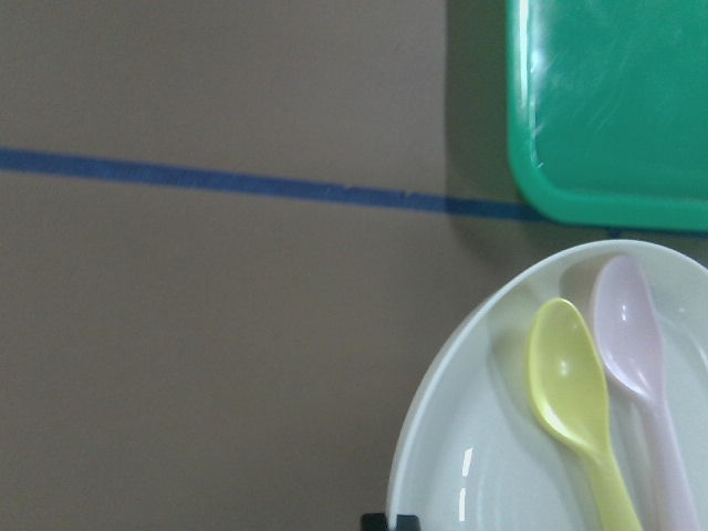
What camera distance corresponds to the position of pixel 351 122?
270 millimetres

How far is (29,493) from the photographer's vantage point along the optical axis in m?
0.225

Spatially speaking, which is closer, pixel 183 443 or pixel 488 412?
pixel 488 412

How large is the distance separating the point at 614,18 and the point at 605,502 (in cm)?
27.1

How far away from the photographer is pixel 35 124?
0.235 metres

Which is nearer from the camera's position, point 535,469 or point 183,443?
point 535,469

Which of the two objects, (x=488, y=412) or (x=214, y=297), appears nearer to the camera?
(x=488, y=412)

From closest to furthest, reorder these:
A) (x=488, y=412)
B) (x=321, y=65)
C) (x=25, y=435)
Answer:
(x=488, y=412)
(x=25, y=435)
(x=321, y=65)

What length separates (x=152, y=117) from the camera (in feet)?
0.811

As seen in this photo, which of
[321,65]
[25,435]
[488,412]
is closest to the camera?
[488,412]

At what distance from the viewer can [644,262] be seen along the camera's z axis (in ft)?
0.662

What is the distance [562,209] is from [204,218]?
18.4 centimetres

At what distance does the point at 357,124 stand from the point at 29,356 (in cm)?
19.2

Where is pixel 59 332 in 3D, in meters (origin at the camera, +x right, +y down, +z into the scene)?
(-0.133, 0.029, 0.232)

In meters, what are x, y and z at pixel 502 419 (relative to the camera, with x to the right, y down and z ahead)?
(0.055, 0.056, 0.189)

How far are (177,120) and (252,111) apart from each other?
37 mm

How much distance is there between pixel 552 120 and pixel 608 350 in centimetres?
15.0

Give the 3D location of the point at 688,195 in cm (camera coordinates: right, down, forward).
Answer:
(20.4, -4.4, 31.2)

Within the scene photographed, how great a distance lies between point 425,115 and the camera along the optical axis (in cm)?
28.0

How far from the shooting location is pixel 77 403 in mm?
232

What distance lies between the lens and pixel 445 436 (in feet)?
0.584

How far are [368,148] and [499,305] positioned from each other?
0.394ft

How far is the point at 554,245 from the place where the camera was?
293 mm
